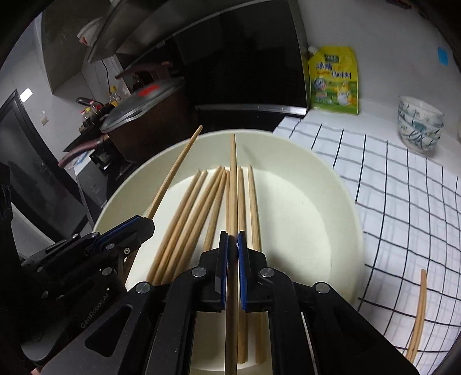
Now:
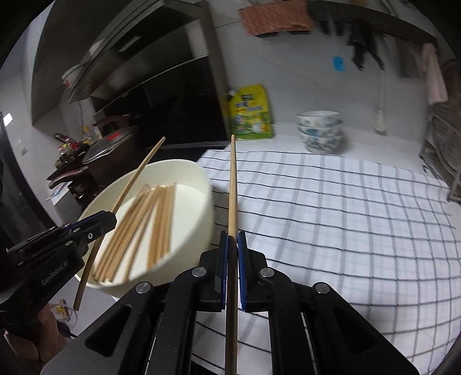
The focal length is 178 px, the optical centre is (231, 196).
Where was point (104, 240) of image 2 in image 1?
[137, 254]
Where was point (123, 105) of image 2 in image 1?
[158, 57]
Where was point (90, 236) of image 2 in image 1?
on the gripper
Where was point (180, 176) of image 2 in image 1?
[262, 159]
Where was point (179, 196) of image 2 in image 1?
[262, 192]
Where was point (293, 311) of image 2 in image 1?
on the gripper
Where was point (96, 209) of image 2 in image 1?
[122, 203]
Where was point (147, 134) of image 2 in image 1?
[191, 91]
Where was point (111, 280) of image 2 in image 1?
hidden
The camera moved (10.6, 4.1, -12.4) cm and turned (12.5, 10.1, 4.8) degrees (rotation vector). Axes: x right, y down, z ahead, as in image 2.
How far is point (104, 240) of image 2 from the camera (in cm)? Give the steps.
Match in image 1: (137, 254)
Lens distortion: too large to triangulate
Estimated depth ≈ 28.3 cm
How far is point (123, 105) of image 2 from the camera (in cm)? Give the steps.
Match in image 1: (158, 57)
Lens distortion: too large to triangulate
Estimated depth ≈ 62.2 cm
